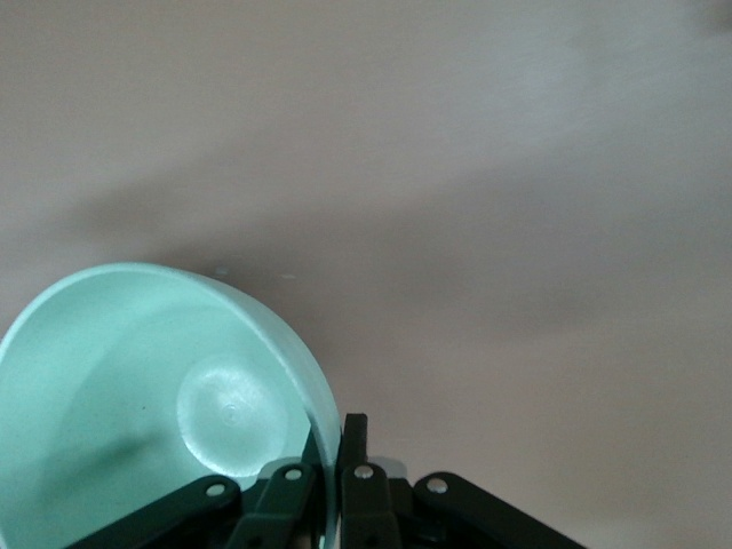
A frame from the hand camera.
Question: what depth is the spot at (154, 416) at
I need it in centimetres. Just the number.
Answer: 21.7

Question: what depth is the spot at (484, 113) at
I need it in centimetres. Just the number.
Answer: 32.3

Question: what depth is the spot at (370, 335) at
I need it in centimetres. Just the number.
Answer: 37.5

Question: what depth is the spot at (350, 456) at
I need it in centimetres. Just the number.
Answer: 12.8

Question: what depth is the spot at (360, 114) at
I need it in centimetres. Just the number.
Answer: 33.2

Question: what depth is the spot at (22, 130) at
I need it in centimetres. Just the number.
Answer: 36.2

